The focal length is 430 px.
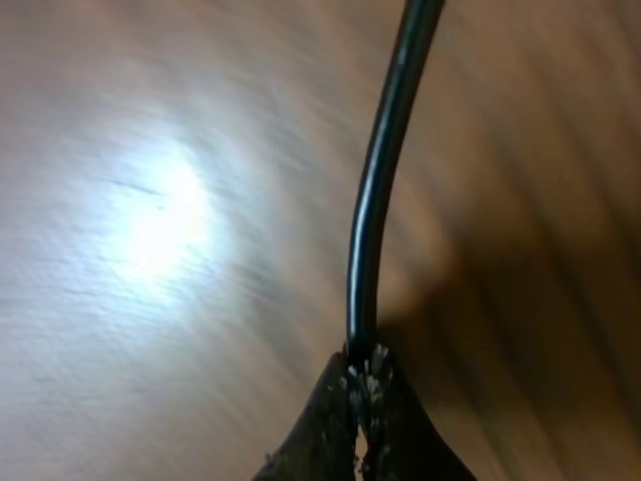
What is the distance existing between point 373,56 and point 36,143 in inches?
2.82

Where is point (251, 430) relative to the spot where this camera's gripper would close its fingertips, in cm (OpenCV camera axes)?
(-2.4, 1.3, 1.4)

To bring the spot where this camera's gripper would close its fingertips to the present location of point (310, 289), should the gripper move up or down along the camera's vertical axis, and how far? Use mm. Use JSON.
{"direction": "up", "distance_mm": 24}

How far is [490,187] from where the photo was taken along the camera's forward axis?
0.079m

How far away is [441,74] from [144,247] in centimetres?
7.1

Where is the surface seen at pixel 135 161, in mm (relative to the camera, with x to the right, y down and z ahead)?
(-37, -16, 91)

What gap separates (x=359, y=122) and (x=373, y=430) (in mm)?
53

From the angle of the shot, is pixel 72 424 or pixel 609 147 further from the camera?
pixel 72 424

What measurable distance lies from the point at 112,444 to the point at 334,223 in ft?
0.287

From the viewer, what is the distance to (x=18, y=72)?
0.294ft

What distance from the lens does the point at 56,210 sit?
98 mm

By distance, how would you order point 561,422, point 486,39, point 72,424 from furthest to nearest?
1. point 72,424
2. point 561,422
3. point 486,39

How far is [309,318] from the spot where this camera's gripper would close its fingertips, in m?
0.020

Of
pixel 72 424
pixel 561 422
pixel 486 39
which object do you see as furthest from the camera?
pixel 72 424

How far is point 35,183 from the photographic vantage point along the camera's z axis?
9.7 centimetres

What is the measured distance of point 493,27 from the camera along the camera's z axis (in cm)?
7.0

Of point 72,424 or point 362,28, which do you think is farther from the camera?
point 72,424

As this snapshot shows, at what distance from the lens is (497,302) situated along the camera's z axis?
8.6 centimetres

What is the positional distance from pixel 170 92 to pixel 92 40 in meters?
0.017

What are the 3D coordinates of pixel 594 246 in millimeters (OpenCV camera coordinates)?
(52, 1, 78)

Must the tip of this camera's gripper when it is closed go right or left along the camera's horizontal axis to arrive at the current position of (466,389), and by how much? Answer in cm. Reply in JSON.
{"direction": "right", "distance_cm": 2.5}

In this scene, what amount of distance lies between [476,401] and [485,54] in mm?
72

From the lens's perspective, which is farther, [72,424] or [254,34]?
[72,424]

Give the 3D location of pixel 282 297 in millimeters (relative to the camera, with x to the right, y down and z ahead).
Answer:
(-8, 12, 95)

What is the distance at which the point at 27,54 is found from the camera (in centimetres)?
8.8

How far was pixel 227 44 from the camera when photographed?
8.0 cm

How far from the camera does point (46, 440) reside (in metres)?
0.123
